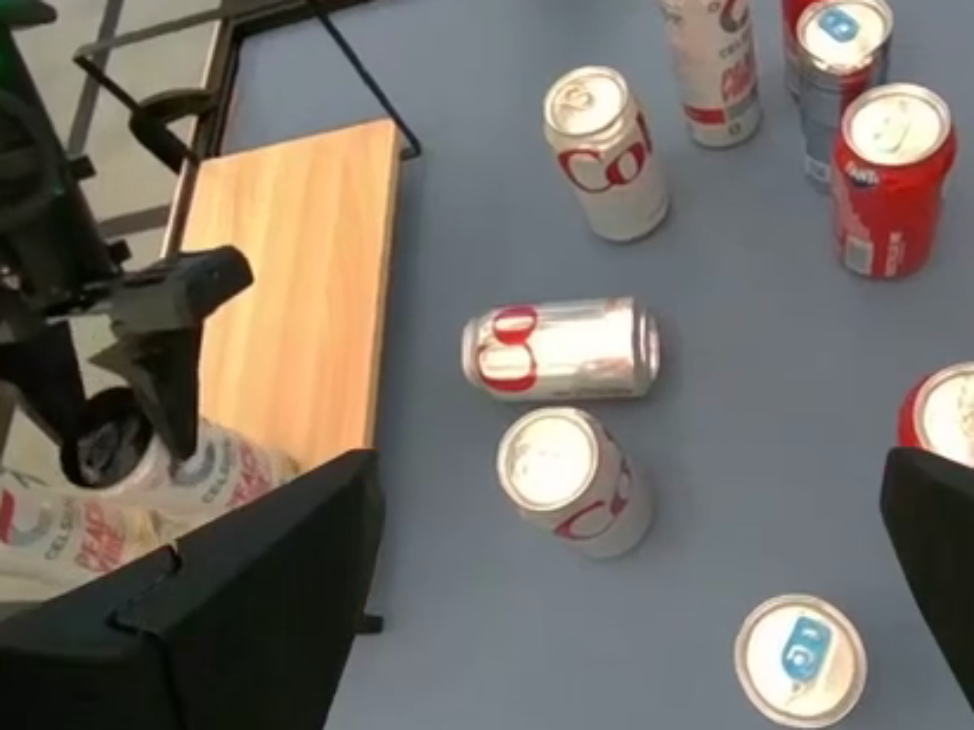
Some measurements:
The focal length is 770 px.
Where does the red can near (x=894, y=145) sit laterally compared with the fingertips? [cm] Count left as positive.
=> -17.2
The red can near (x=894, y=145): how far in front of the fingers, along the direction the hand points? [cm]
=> 33.7
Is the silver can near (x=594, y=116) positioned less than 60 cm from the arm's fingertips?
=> yes
